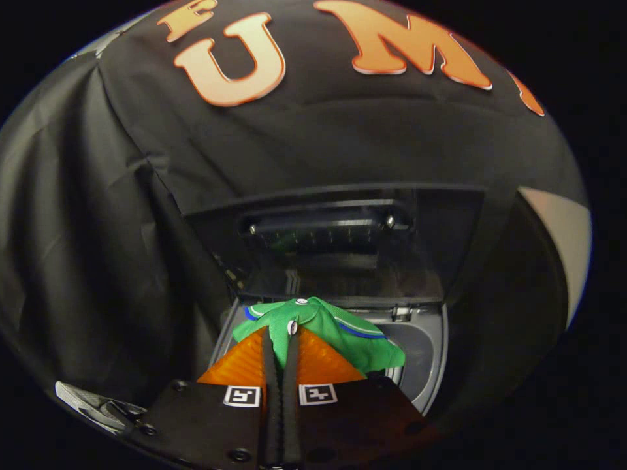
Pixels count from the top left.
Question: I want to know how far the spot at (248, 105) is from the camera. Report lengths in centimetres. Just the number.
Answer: 42.6

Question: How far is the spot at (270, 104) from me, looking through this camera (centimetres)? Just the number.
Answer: 42.1

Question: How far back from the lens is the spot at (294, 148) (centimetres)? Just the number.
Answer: 51.5

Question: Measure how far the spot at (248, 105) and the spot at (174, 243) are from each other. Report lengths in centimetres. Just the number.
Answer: 58.3

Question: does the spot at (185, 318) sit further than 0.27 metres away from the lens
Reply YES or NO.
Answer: YES

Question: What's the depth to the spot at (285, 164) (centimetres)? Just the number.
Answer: 56.1

